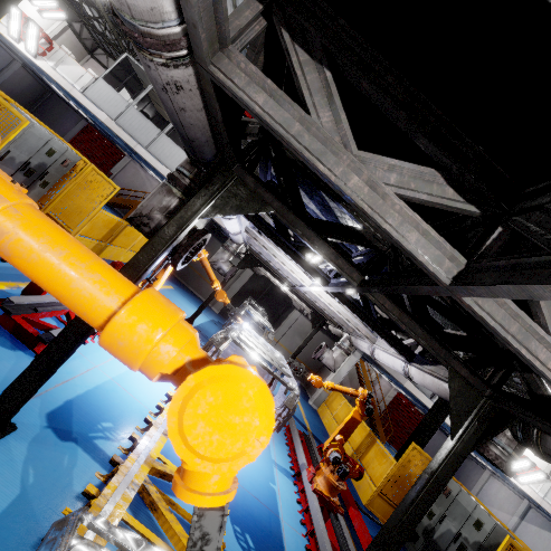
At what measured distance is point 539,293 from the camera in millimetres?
1430

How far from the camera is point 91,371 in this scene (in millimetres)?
5849

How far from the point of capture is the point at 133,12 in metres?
1.78

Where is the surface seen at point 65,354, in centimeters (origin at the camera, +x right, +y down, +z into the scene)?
(-201, 76, 366)

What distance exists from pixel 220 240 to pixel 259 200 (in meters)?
18.5

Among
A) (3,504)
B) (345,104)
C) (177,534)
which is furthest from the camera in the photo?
(177,534)

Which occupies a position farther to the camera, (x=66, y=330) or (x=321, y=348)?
(x=321, y=348)

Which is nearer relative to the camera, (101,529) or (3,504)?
(101,529)

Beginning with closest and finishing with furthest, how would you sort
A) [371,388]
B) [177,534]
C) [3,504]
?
[3,504] → [177,534] → [371,388]

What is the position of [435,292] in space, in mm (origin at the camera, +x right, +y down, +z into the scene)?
(1084, 111, 2330)

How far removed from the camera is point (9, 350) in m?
4.88

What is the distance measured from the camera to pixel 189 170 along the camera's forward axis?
4.23 meters

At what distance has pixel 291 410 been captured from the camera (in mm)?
5876

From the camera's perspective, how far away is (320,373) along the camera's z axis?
21283mm

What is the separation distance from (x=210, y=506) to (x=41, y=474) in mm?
3669

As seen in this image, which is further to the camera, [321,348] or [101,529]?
[321,348]

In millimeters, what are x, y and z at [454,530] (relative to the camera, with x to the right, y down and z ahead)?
(4495, 6349, 8775)

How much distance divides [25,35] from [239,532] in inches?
906

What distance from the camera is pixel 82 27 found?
27.8 m

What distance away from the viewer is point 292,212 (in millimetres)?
4090

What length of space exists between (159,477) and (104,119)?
18052 mm

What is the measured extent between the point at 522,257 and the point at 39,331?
6368mm

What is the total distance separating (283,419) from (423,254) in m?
4.56
